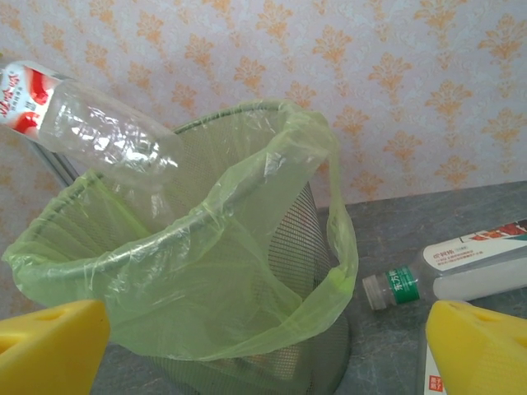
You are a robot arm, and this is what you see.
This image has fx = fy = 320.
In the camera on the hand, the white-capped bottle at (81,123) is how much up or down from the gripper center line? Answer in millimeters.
up 10 mm
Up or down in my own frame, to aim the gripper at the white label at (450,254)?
down
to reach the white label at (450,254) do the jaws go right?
yes
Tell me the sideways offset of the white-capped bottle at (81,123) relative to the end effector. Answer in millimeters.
left 153 mm
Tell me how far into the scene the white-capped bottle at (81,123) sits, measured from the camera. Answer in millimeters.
263 mm
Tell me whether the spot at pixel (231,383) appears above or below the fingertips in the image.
below
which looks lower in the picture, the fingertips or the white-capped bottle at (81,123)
the fingertips
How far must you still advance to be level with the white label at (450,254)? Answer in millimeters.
226 mm
